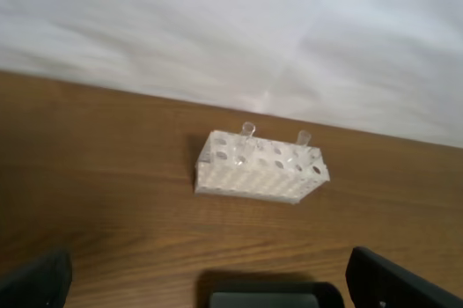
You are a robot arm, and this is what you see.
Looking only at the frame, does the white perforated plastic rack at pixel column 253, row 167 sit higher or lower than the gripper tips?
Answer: higher
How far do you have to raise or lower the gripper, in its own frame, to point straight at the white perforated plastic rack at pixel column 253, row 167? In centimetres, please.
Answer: down by 11.1 centimetres
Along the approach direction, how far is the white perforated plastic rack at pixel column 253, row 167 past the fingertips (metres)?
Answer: 0.278 metres
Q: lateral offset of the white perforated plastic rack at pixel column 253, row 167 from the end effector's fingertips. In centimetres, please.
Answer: right by 5.4 centimetres
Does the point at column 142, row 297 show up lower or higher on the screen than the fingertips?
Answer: lower
